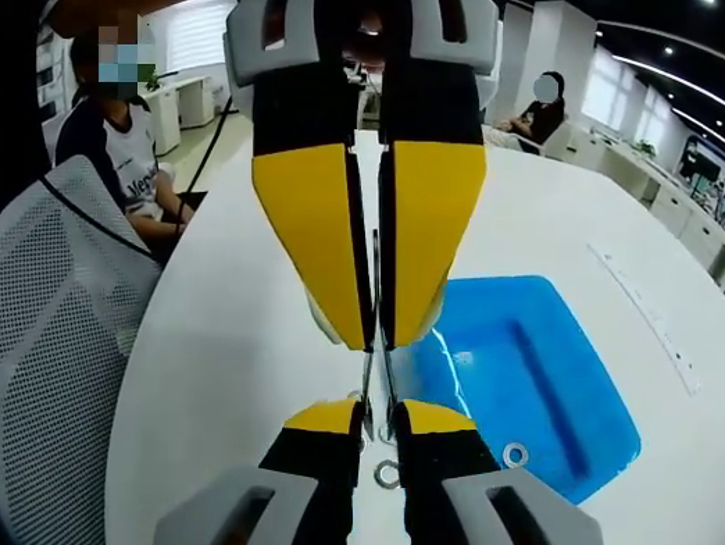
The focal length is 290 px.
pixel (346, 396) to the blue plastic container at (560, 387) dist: 16.2 cm
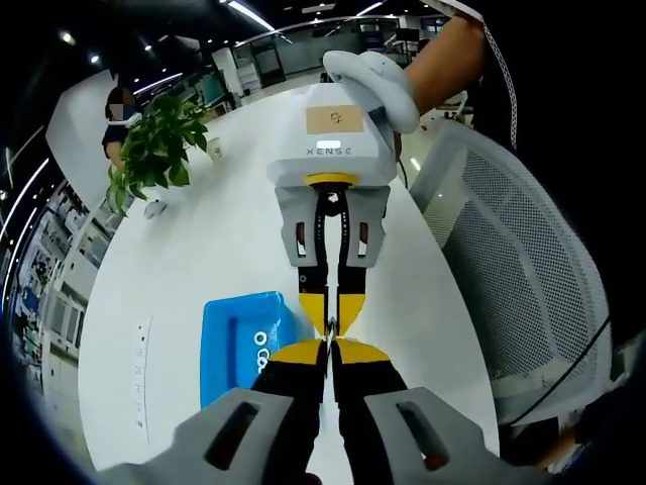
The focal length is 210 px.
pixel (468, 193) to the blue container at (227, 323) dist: 42.6 cm
